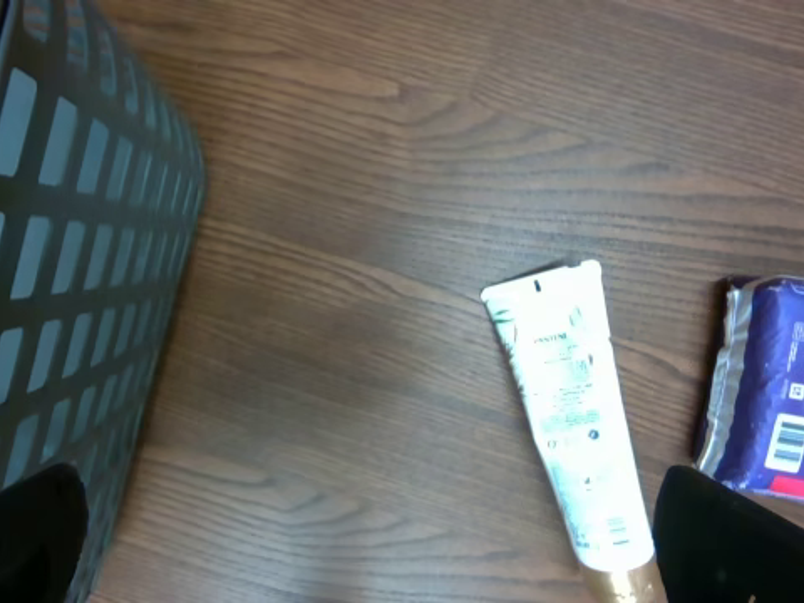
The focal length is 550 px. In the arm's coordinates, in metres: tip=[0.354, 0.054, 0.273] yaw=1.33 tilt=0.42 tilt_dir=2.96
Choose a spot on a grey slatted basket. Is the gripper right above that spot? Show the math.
Grey slatted basket: at (22, 287)
Where the gripper would land: (371, 335)
Error right in the image ≈ -0.105 m
Error up in the image ≈ 0.035 m
Image right, in the arm's axes = (cos(yaw), sin(yaw)) = (cos(1.33), sin(1.33)) = (0.238, 0.971)
Image up, in the arm's axes = (-sin(yaw), cos(yaw)) = (-0.971, 0.238)
Move = error right * image right + error up * image up = -0.105 * (0.238, 0.971) + 0.035 * (-0.971, 0.238) = (-0.059, -0.094) m
Target = tip + move = (0.354, 0.054) + (-0.059, -0.094) = (0.295, -0.040) m
Distance to move = sqrt((-0.059)^2 + (-0.094)^2) = 0.111 m
Lined up (within 0.02 m)? 0.111 >= 0.02, so no
